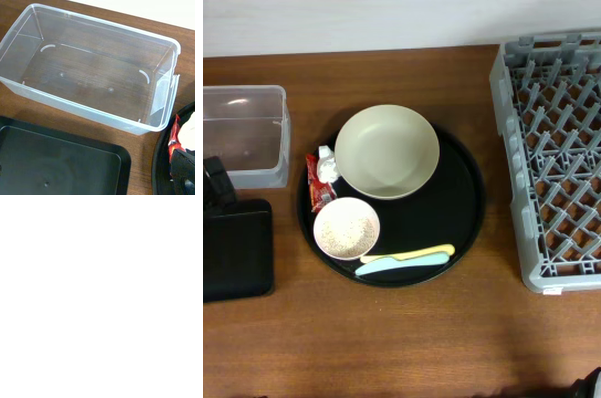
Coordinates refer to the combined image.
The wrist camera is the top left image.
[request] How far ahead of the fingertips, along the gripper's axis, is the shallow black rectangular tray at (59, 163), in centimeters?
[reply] 17.1 cm
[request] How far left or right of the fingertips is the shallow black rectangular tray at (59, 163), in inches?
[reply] Left: 2.0 in
